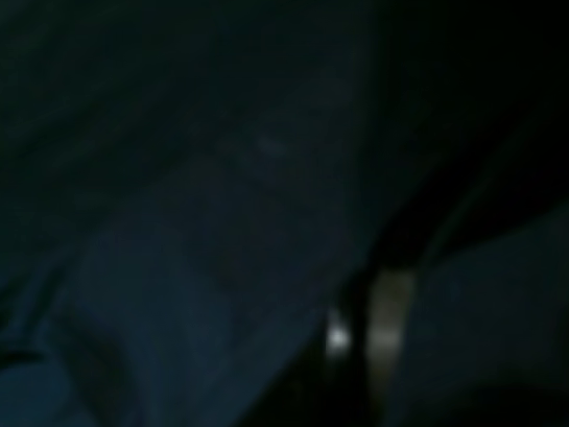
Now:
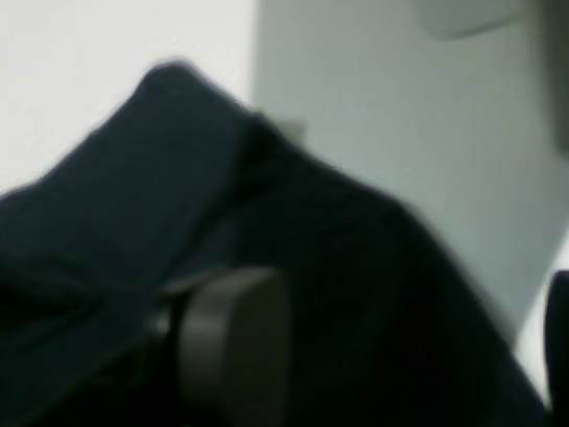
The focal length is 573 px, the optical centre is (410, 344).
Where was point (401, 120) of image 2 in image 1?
out of view
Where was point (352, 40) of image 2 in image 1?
out of view
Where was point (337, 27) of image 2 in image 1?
out of view
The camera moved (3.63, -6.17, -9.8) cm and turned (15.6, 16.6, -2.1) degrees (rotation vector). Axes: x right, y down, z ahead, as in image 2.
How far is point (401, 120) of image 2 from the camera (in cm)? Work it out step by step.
Match in image 1: out of view, so can't triangulate
Depth ~ 30.5 cm
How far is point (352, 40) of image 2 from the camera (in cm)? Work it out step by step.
Match in image 1: out of view, so can't triangulate
Depth ~ 33.6 cm
